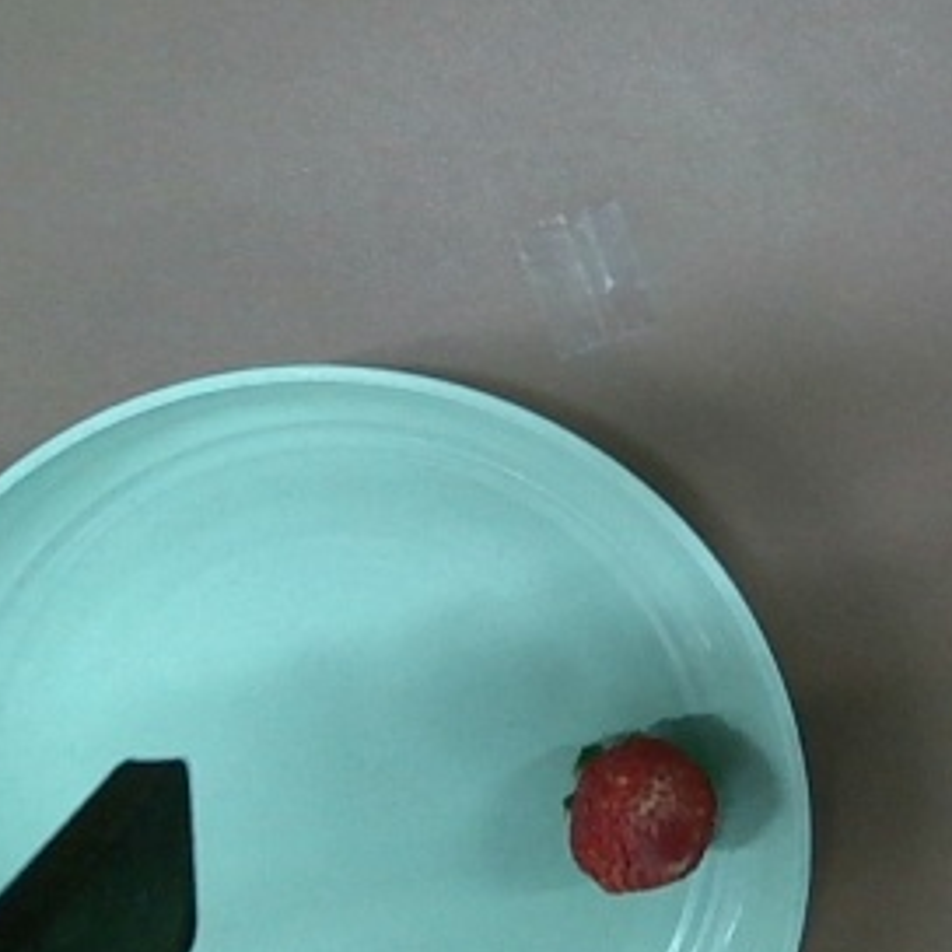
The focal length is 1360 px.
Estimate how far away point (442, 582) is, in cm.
29.3
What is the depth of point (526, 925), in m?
0.29
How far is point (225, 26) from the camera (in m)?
0.29
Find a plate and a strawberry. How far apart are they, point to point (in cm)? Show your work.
Plate: pixel (348, 589), depth: about 29.3 cm
Strawberry: pixel (645, 806), depth: about 27.1 cm
Difference across the image: about 7.5 cm
Depth difference = 29.3 - 27.1 = 2.2 cm
Distance = sqrt(difference across the image^2 + depth difference^2) = sqrt(7.5^2 + 2.2^2) = 7.8 cm
